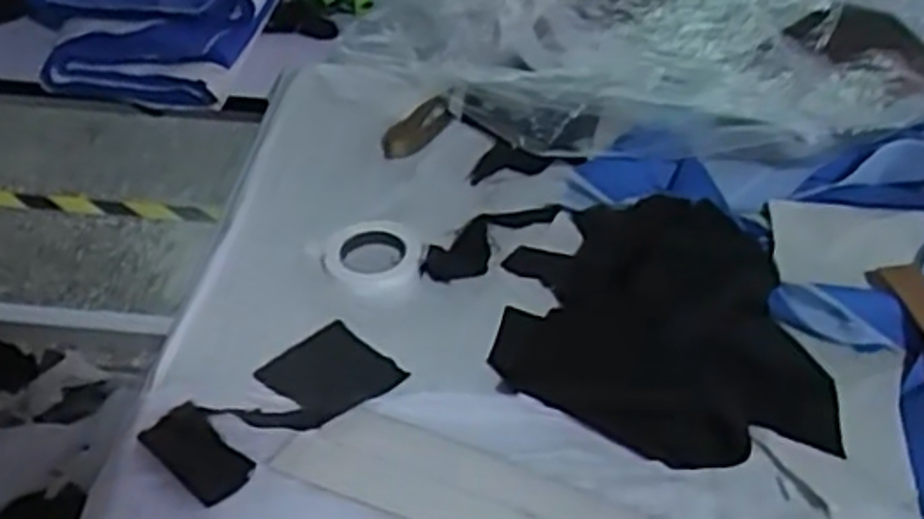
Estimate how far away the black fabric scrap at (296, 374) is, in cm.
50.4
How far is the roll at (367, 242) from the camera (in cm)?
59.4
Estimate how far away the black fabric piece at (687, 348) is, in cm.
54.0
